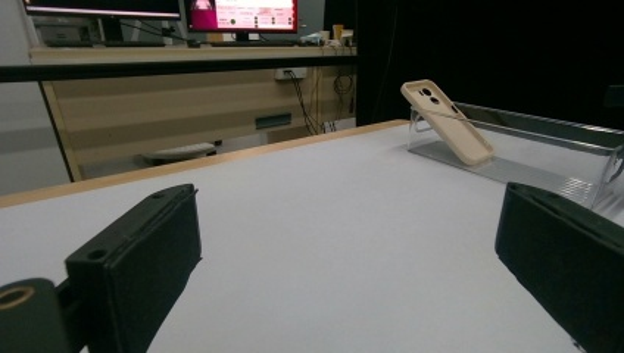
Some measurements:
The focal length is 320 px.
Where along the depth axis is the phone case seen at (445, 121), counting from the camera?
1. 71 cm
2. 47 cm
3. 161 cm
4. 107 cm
2

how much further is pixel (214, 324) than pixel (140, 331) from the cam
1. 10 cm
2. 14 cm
2

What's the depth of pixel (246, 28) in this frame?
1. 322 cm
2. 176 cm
2

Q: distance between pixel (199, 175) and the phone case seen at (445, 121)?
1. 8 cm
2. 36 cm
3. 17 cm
2

